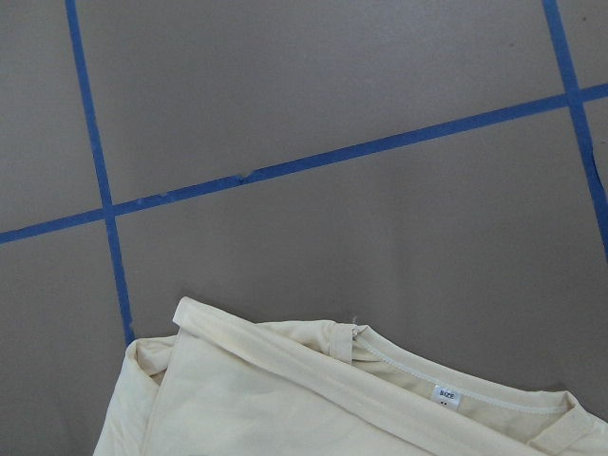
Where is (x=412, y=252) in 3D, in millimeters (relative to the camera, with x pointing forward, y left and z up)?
(345, -84, -20)

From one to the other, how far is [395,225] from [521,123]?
0.122 m

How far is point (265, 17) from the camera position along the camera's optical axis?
37.2cm

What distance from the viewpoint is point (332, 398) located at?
0.349 meters

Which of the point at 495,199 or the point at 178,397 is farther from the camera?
the point at 178,397

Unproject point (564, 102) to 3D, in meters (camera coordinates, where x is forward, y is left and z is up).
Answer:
(0.330, -0.196, 0.094)

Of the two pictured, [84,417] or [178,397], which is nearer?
[178,397]

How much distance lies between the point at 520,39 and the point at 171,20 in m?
0.291

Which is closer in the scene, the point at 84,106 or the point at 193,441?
the point at 193,441

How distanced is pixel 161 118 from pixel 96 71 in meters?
0.080

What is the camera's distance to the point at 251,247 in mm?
367

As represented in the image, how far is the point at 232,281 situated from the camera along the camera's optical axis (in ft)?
1.210

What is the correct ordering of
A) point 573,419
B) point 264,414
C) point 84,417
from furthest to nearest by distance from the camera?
point 84,417 > point 264,414 > point 573,419

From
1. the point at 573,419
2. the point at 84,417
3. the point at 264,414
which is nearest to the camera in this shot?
the point at 573,419

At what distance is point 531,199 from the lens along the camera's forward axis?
0.332 metres

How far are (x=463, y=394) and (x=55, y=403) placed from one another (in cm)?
35.1

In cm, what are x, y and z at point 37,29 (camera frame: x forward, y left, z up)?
(41.3, 25.3, 18.6)

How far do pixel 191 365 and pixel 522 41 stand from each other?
0.369 metres

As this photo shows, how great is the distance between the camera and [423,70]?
348 millimetres

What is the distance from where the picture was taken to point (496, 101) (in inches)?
13.33

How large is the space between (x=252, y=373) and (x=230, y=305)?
59 millimetres

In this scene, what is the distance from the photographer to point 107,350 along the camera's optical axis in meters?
0.387

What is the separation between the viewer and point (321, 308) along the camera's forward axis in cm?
35.5
